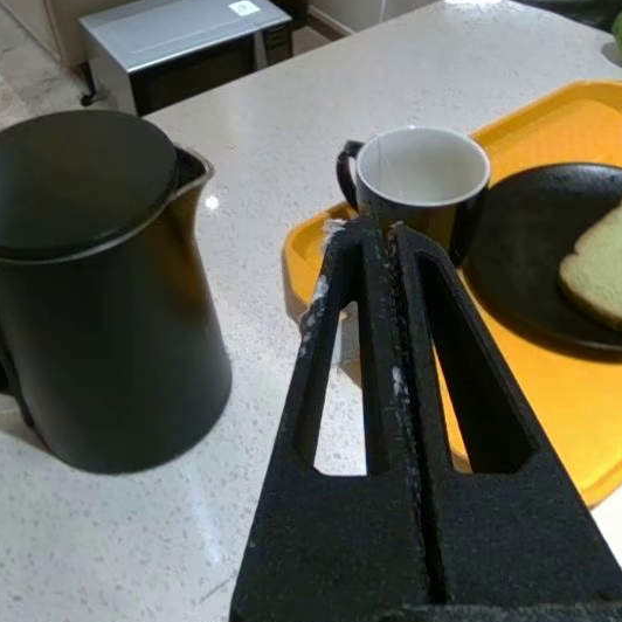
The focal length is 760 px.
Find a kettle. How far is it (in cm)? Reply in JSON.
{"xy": [56, 211], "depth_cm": 35.9}
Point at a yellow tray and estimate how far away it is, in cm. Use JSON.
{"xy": [612, 407], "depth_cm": 49.9}
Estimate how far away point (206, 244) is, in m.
0.62
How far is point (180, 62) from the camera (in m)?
1.98
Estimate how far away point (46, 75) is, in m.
2.50
